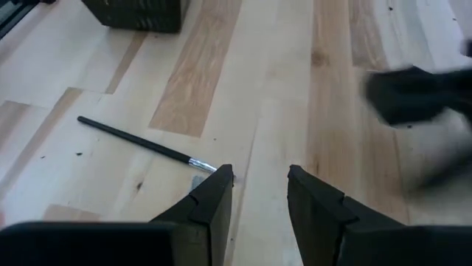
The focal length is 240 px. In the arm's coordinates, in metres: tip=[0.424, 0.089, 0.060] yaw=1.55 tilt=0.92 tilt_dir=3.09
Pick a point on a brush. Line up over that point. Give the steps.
Brush: at (144, 144)
Spot straight below the gripper: (247, 213)
Offset right in the picture ≈ -0.082 m
Offset up in the picture ≈ 0.052 m
Picture right, in the arm's axes = (cos(yaw), sin(yaw)) = (cos(1.55), sin(1.55)) = (0.021, 1.000)
Picture up, in the arm's axes = (-sin(yaw), cos(yaw)) = (-1.000, 0.021)
Move = offset right × picture right + offset up × picture up = -0.082 × (0.021, 1.000) + 0.052 × (-1.000, 0.021) = (-0.054, -0.081) m
Goal = tip + move = (0.424, 0.089) + (-0.054, -0.081) = (0.370, 0.008) m
Distance to move = √((-0.054)² + (-0.081)²) = 0.097 m
Lined up before moving (within 0.02 m)? 0.097 ≥ 0.02, so no
